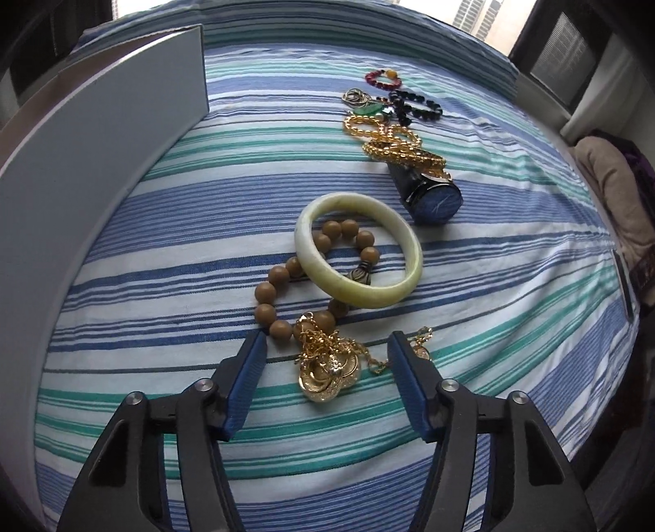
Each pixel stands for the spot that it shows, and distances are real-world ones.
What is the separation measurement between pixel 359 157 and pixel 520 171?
0.836 ft

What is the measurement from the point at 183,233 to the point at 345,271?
0.343ft

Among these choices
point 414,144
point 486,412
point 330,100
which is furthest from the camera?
point 330,100

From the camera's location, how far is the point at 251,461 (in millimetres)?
95

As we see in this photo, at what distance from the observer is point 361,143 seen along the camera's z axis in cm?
20.5

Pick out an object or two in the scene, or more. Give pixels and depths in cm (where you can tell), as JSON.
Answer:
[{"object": "pale green bangle", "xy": [359, 249]}, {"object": "blue-faced watch", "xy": [436, 196], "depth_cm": 14.9}]

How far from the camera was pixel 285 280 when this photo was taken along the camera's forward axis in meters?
0.135

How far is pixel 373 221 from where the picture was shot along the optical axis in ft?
0.546

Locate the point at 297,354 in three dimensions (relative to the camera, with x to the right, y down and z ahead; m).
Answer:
(-0.014, 0.042, 0.124)

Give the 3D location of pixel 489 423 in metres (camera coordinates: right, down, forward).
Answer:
(0.055, 0.051, 0.060)

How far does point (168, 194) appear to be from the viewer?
0.498 ft

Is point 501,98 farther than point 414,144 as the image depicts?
Yes

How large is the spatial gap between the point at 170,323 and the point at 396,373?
0.386 ft

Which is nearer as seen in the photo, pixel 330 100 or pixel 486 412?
pixel 486 412

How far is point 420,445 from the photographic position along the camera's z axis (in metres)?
0.109

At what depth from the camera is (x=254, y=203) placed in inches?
6.24

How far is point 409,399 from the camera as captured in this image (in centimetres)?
8.3

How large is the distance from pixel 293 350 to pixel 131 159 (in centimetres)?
17.8
